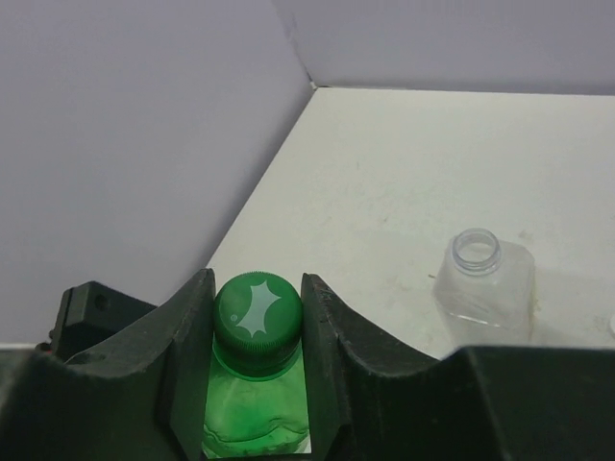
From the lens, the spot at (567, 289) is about 52.9 centimeters away.
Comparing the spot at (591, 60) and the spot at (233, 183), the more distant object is the spot at (233, 183).
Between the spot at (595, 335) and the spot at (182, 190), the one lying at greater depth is the spot at (182, 190).
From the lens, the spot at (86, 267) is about 59.4 centimeters away.
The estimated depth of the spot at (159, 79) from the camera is 62.4 centimeters.
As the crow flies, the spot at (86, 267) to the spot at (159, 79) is 30.9 centimeters.
